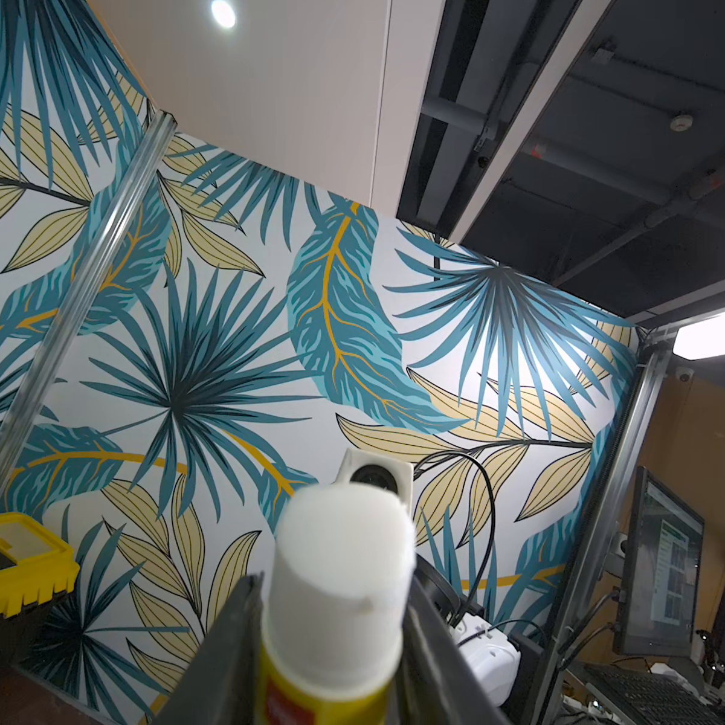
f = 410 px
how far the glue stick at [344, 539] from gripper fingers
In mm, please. Approximately 38 mm
